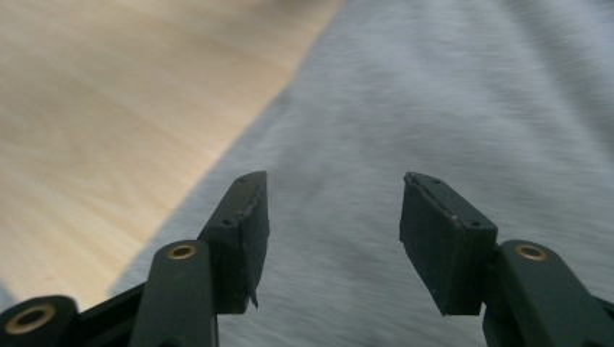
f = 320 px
Camera-to-grey cloth at (449, 109) range (inches)?

Roughly 7.2 inches.

camera to the surface at (335, 145) distance pls
[inches]

It's roughly 7.0 inches from the lens.

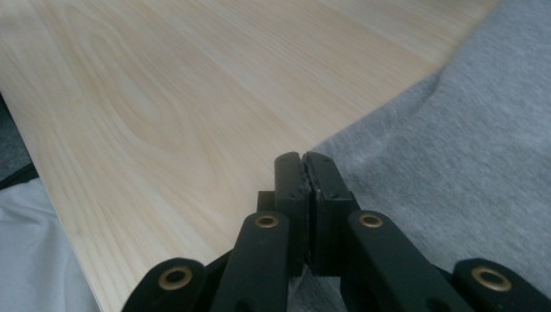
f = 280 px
Camera-to-surface at (315, 121) range (inches)?

Roughly 5.8 inches.

camera to the surface at (73, 44) distance pls
[inches]

It's roughly 7.7 inches from the lens.

